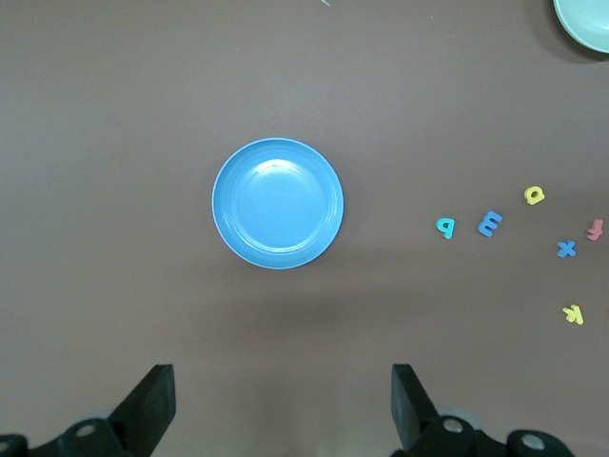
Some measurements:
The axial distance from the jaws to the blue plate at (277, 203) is 41.6 cm.
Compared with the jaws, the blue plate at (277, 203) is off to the left.
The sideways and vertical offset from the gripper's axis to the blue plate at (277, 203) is 3.7 cm left and 7.2 cm up.
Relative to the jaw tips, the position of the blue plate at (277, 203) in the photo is higher.
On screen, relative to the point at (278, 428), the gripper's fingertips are higher.
